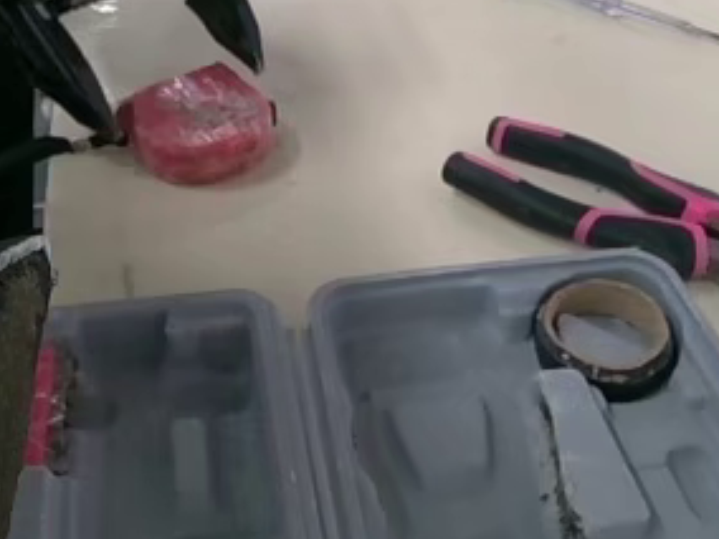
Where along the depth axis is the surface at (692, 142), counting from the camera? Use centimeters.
41.1

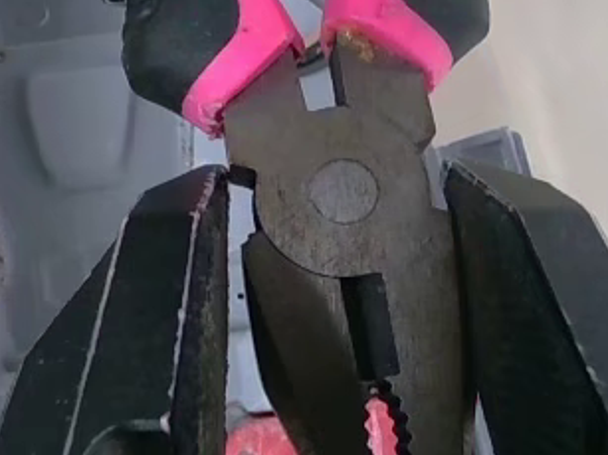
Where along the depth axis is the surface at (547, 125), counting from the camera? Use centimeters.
22.0

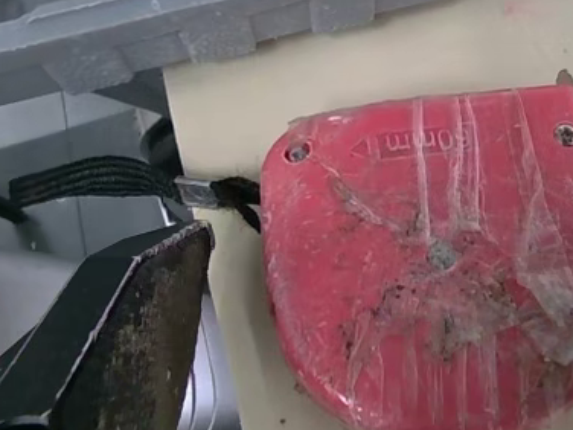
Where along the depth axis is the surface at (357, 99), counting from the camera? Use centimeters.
11.9

